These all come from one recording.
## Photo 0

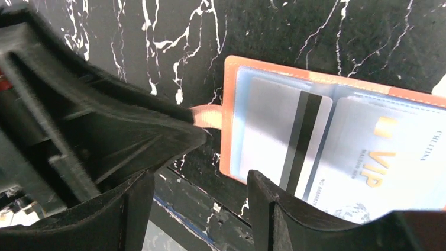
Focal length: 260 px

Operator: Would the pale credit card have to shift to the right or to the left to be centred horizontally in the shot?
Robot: left
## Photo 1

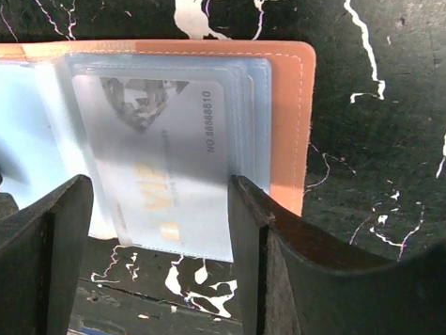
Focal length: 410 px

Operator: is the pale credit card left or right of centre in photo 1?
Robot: left
